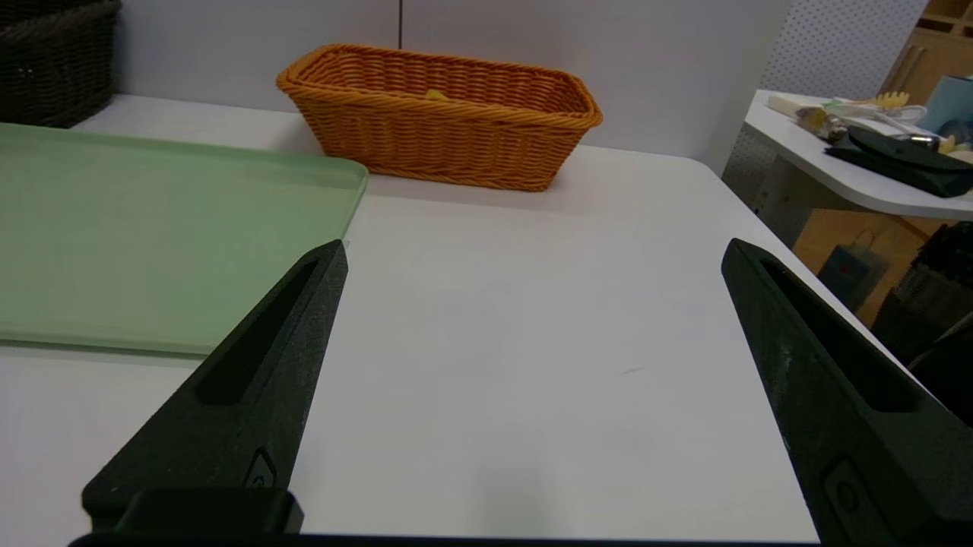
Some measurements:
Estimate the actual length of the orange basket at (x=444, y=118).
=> 25.2 centimetres.
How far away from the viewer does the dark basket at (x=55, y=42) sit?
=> 44.2 centimetres.
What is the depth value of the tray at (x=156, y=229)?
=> 35.8 centimetres.
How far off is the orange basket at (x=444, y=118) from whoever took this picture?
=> 42.5 centimetres.
